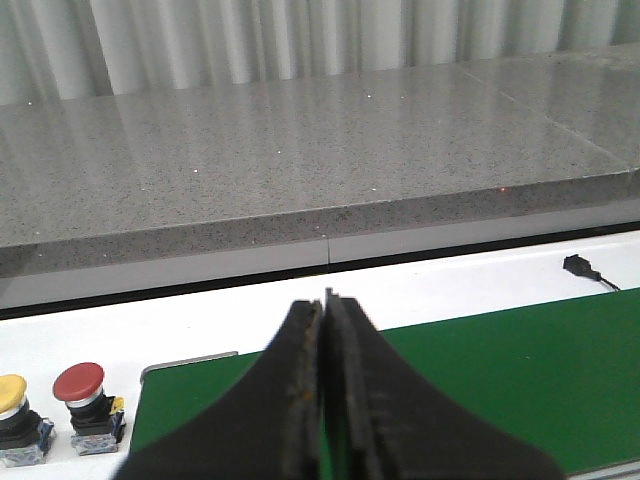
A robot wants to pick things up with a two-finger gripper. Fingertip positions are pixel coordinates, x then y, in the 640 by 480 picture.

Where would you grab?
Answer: [[55, 443], [108, 370]]

